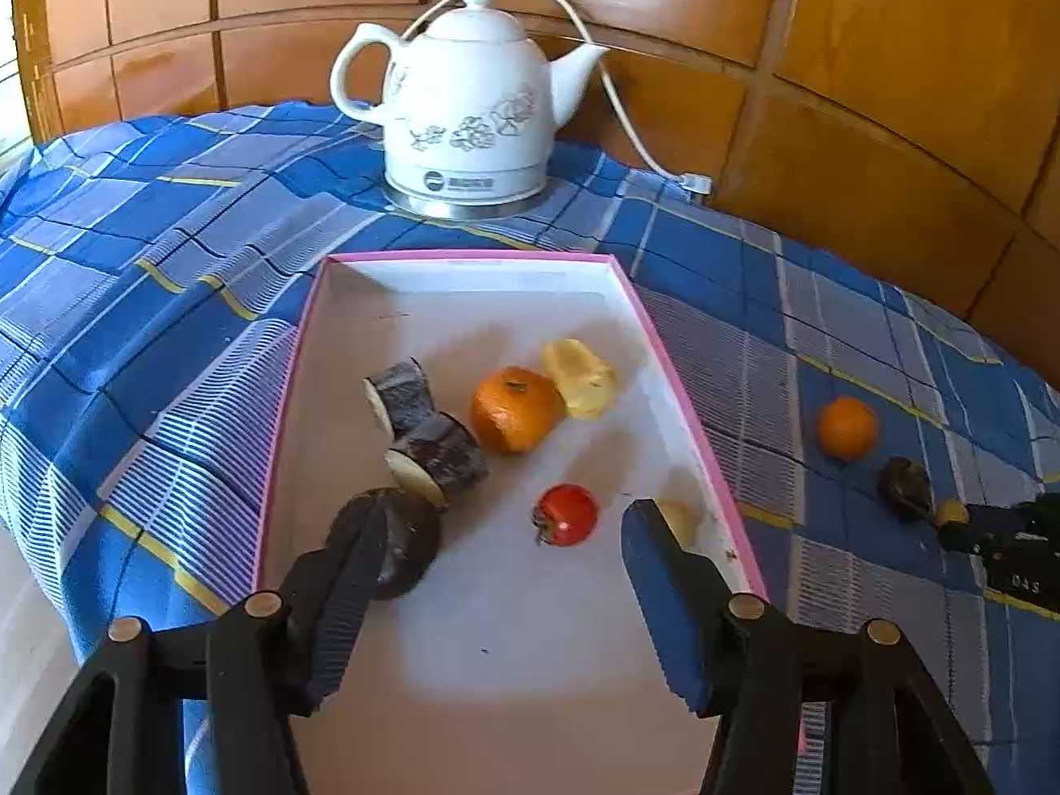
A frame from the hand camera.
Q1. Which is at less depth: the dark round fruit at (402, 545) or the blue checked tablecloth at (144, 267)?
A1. dark round fruit

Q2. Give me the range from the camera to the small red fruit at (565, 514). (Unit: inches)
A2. 7.5

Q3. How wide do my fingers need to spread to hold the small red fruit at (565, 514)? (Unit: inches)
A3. 1.1

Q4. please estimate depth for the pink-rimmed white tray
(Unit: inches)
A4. 9.8

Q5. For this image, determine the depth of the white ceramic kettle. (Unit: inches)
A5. 13.1

